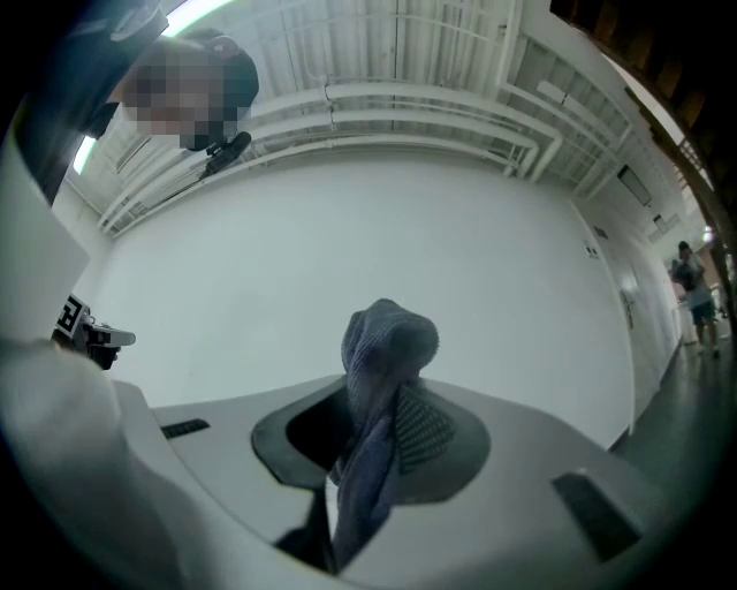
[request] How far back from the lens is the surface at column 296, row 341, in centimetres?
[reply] Looks like 60.3 cm.
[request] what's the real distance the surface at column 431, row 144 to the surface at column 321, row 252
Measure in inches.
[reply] Roughly 42.4 in in a straight line.
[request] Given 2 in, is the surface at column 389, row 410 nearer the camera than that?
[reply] no
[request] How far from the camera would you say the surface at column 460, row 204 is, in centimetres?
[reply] I'd estimate 87.5 cm.
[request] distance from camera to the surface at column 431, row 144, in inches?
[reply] Looks like 38.0 in.
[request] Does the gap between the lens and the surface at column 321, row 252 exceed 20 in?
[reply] yes
